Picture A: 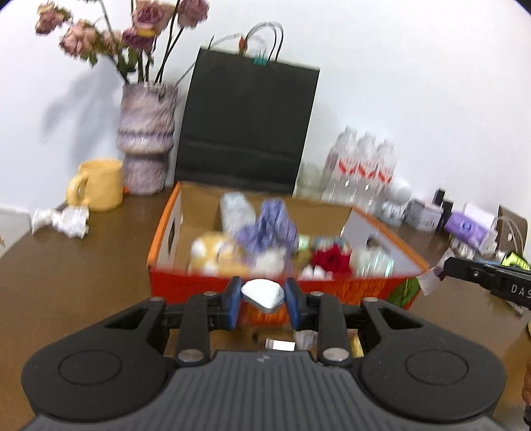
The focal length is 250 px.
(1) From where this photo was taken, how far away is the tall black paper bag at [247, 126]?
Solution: 18.3 inches
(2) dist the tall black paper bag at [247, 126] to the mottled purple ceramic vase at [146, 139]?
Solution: 8.1 inches
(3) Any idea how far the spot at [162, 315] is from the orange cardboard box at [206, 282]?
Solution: 4.3 inches
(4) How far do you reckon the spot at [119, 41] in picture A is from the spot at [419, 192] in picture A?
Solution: 36.6 inches
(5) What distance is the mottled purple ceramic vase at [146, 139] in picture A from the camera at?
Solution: 17.2 inches
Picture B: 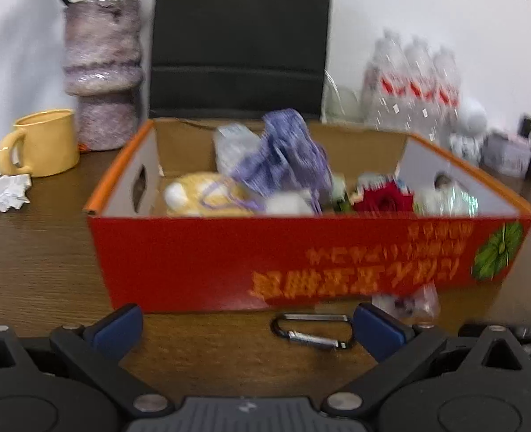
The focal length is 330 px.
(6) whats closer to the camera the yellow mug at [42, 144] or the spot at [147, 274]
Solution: the spot at [147, 274]
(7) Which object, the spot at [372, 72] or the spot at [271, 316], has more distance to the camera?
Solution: the spot at [372, 72]
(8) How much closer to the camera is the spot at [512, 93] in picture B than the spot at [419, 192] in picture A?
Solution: 5.0 inches
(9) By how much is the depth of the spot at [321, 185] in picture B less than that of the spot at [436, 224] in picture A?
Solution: 16.3 inches
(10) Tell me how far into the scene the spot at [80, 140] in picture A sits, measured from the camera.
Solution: 20.1 inches
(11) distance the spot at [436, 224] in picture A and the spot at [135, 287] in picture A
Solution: 32.9 inches
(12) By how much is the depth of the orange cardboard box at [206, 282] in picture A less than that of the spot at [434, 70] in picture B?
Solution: 12.9 inches
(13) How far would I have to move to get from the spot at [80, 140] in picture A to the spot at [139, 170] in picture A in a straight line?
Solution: 10.3 inches
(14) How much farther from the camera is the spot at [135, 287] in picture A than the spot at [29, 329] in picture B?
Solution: 3.4 inches
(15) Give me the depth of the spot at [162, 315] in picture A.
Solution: 3.3 inches
